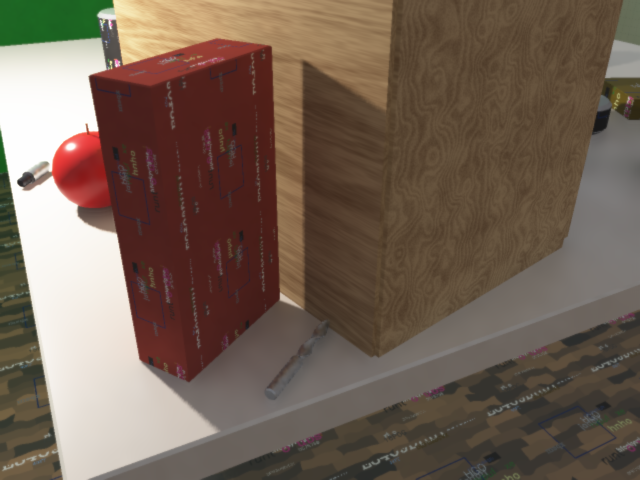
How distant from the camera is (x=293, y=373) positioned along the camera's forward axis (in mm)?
363

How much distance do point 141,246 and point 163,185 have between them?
4.6 centimetres

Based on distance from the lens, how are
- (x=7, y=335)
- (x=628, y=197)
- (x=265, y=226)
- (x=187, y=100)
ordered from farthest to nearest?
(x=7, y=335) > (x=628, y=197) > (x=265, y=226) > (x=187, y=100)

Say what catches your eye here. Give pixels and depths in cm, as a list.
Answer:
- box (192, 195): 32.1 cm

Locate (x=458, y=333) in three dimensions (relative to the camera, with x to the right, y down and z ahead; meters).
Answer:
(0.091, 0.062, 0.405)

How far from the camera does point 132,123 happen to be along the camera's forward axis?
11.46 inches

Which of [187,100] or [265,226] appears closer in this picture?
[187,100]

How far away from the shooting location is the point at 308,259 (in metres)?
0.40

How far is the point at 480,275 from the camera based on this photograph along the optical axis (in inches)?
16.92

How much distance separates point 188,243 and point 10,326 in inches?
71.79

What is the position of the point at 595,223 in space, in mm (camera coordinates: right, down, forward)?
(242, -14, 540)

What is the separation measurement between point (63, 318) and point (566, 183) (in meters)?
0.38

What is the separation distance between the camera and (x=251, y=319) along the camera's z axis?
408 mm

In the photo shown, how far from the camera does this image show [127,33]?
50.2 cm

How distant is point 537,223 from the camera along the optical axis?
0.46 m

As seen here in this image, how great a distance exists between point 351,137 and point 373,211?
0.137 feet

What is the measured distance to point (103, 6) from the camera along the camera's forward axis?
112.99 inches

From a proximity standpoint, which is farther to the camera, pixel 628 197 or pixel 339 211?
pixel 628 197
